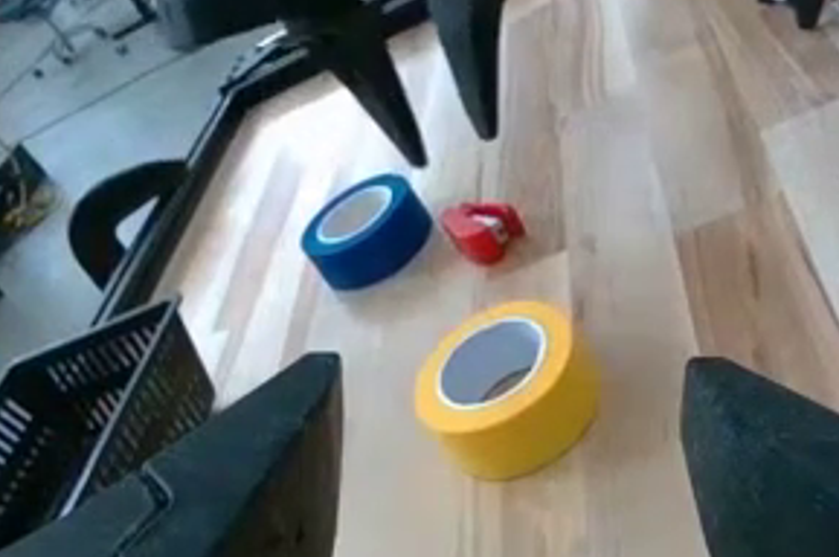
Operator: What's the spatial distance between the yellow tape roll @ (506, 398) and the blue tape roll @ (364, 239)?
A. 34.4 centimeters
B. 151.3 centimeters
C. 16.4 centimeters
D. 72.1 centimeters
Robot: C
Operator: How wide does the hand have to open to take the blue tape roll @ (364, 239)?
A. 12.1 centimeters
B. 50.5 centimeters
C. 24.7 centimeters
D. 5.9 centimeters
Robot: D
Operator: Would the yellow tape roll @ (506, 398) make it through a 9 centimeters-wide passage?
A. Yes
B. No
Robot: A
